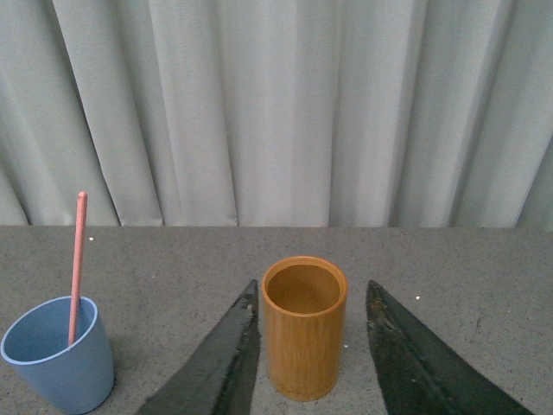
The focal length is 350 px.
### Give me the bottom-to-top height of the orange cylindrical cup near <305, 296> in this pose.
It stands 12.8 centimetres high.

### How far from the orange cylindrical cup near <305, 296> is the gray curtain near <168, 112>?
Close to 34.5 centimetres.

